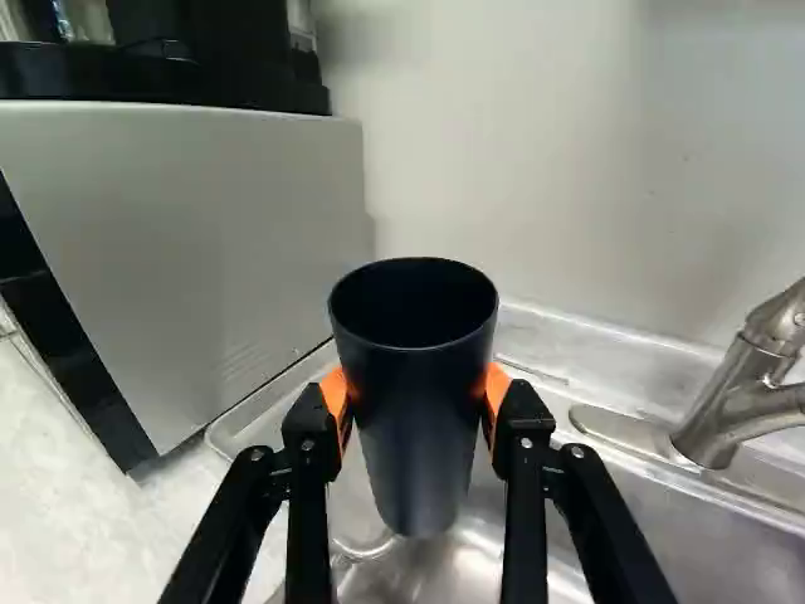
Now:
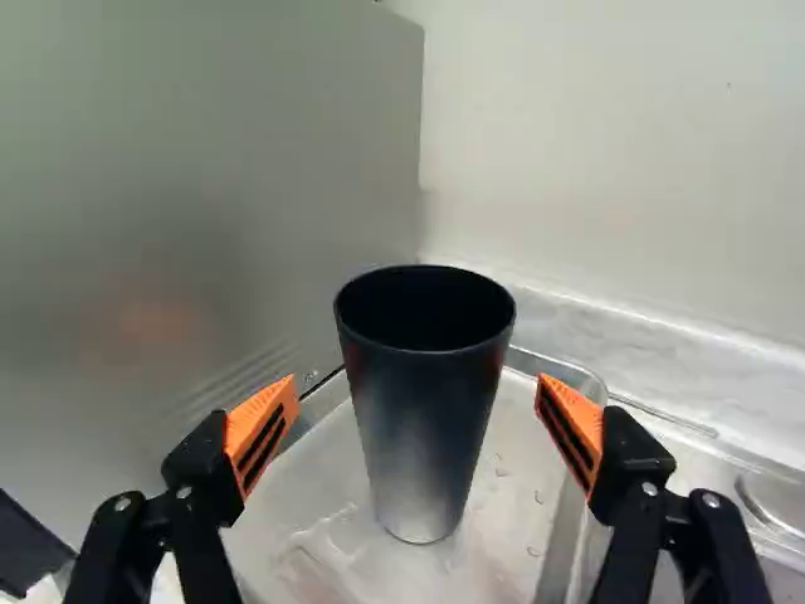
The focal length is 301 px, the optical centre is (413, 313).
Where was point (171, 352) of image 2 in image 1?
[211, 333]
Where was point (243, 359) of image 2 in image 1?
[249, 339]
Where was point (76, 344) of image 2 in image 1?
[166, 326]
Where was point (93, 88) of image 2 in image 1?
[179, 200]
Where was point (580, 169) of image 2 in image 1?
[473, 208]
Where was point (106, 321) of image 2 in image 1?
[181, 314]
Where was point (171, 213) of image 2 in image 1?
[213, 256]
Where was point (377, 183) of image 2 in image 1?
[334, 223]
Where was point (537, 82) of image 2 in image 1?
[441, 151]
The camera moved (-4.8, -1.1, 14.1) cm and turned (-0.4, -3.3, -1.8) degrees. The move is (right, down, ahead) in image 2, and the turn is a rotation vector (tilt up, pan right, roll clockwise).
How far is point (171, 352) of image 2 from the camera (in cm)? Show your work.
Same point in image 1: (211, 333)
Lens distortion: small
Without the rotation = (211, 333) rotated by (0.4, 3.3, 1.8) degrees = (235, 324)
Parallax in x = 235 - 171 = 64 px
Pixels from centre = 235 - 413 = -178 px
Depth = (focal length · move right - pixels from centre · move ahead) / parallax = (301 · (-4.8) - (-178) · 14.1) / 64 = (-1444.8 - (-2509.8)) / 64 = 1065 / 64 = 16.6 cm
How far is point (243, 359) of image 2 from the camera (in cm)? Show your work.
Same point in image 1: (249, 339)
Lens distortion: small
Without the rotation = (249, 339) rotated by (0.4, 3.3, 1.8) degrees = (270, 331)
Parallax in y = 331 - 359 = -28 px
Pixels from centre = 331 - 313 = 18 px
Depth = (focal length · move down - pixels from centre · move ahead) / parallax = (301 · (-1.1) - 18 · 14.1) / (-28) = (-331.1 - 253.8) / (-28) = -584.9 / (-28) = 20.9 cm
